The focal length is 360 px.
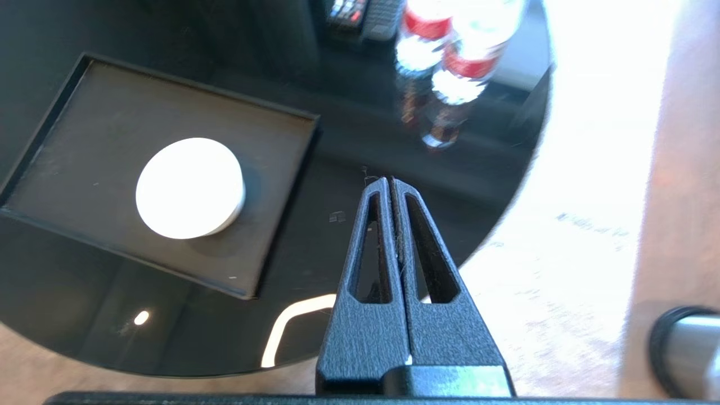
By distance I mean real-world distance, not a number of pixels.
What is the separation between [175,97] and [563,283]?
0.880m

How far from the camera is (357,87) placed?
20.04 inches

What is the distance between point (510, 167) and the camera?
468mm

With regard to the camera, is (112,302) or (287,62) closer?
(112,302)

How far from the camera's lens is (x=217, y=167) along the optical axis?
44.0 centimetres

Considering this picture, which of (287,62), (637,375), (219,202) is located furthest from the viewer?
(637,375)

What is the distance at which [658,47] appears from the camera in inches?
39.49

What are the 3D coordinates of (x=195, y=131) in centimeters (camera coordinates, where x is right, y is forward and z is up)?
(-22.5, 48.8, 9.9)

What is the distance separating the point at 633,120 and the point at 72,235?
4.009 feet

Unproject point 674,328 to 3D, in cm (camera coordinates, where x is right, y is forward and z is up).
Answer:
(70.5, 80.9, -27.8)

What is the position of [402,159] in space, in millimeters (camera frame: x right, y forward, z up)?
(53, 476, 60)

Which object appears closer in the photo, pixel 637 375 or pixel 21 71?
pixel 21 71

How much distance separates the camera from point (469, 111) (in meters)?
0.493

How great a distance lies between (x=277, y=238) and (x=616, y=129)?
0.949 metres

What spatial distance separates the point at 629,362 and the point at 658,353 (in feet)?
0.222

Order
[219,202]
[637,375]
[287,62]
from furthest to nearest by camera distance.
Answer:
[637,375]
[287,62]
[219,202]

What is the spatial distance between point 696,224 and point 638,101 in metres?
0.344

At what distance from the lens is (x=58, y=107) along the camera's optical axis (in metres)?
0.503

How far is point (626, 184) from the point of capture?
0.907 metres

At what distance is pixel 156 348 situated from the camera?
42.2cm

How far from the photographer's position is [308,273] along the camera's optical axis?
0.441m

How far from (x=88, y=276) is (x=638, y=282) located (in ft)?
3.509

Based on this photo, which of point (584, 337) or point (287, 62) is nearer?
point (287, 62)
